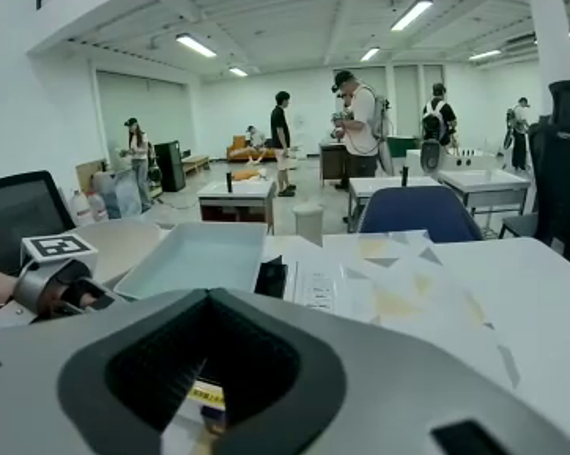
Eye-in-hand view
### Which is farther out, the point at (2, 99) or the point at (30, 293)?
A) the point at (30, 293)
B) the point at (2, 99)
B

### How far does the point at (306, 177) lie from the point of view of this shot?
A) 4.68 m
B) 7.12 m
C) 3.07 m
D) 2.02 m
A

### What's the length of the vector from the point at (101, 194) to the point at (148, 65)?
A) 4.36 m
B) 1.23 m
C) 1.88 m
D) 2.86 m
D

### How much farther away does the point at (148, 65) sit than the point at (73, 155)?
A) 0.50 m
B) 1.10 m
B

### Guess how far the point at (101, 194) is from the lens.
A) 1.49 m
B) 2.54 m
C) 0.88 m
B

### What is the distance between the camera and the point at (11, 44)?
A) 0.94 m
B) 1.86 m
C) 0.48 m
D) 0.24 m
A

